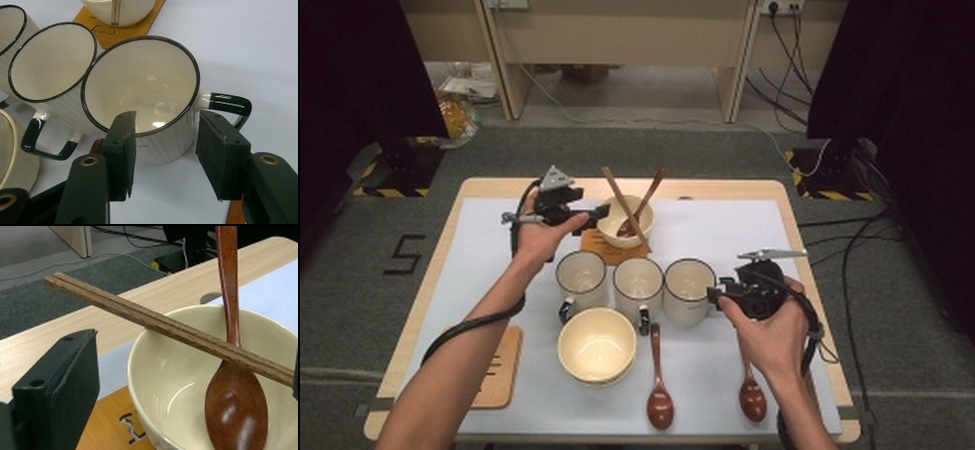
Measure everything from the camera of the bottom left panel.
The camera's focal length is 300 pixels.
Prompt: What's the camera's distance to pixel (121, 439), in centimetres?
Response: The depth is 21.1 centimetres.

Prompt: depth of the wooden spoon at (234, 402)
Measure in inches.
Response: Roughly 7.2 inches from the viewpoint.

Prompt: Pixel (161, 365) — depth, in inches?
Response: Estimated at 8.4 inches.

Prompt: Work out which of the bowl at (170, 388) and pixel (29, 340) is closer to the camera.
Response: Should be the bowl at (170, 388).

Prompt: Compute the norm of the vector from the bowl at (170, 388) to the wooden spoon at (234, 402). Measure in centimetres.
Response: They're about 5.4 centimetres apart.

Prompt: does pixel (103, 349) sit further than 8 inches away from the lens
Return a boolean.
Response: true

